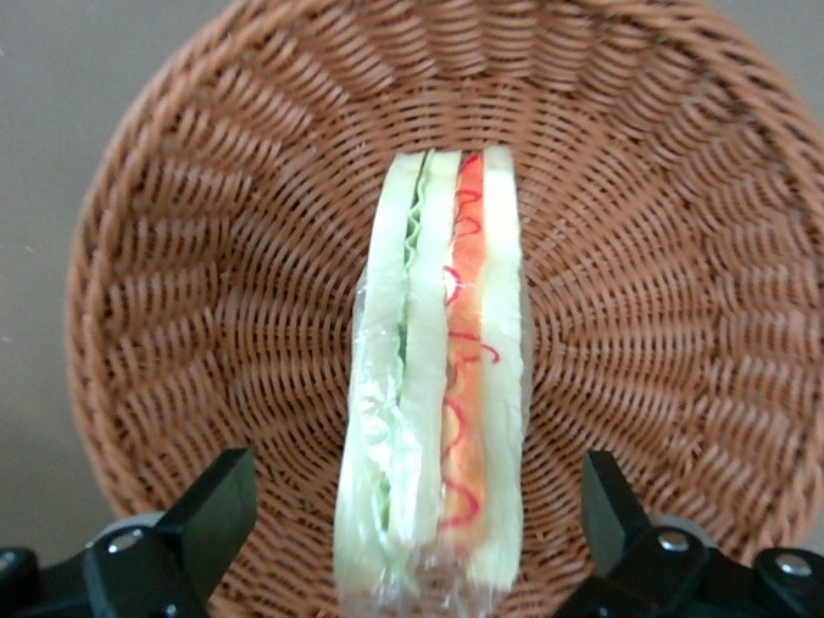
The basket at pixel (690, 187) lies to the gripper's right.
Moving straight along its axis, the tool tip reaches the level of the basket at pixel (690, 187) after 8.2cm.
